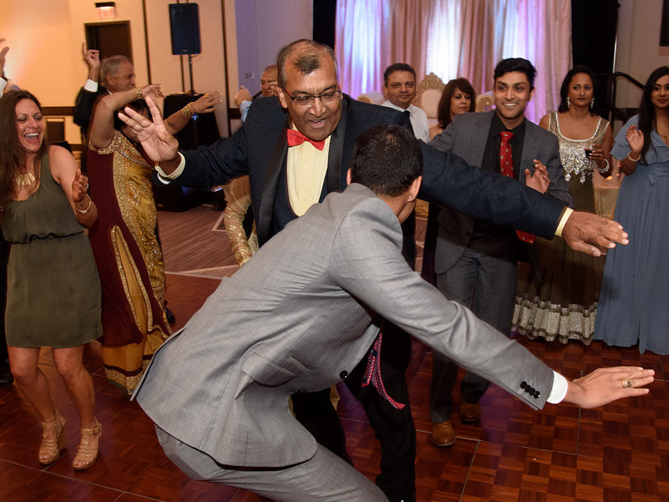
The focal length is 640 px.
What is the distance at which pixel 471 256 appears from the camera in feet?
9.35

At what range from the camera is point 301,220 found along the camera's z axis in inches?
57.8

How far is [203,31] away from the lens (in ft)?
29.8

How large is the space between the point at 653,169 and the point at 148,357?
3.04 m

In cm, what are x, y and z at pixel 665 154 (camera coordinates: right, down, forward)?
(187, -55, 363)

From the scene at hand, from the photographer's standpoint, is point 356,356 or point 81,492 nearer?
point 356,356

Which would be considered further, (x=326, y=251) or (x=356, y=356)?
(x=356, y=356)

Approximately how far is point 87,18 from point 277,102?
8.74 meters

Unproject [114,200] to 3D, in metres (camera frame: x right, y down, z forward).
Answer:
(-1.11, -0.26, 3.27)

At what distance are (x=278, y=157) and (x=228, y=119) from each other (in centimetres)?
754

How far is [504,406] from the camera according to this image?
3.24 metres

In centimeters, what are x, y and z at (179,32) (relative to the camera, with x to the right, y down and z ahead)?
(-203, -287, 851)

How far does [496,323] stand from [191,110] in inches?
70.7

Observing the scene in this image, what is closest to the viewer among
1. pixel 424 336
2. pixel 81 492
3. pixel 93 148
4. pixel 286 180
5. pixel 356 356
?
pixel 424 336

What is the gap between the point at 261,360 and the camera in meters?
1.42

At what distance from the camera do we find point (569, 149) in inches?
153

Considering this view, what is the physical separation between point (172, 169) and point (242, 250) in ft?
2.84

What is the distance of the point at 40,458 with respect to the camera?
2807 mm

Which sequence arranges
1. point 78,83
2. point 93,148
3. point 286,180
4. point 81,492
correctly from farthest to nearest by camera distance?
point 78,83, point 93,148, point 81,492, point 286,180

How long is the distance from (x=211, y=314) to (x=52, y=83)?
11.0 m

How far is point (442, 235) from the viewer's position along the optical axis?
2.88m

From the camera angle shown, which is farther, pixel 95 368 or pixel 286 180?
pixel 95 368

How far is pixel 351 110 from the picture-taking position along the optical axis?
219 centimetres
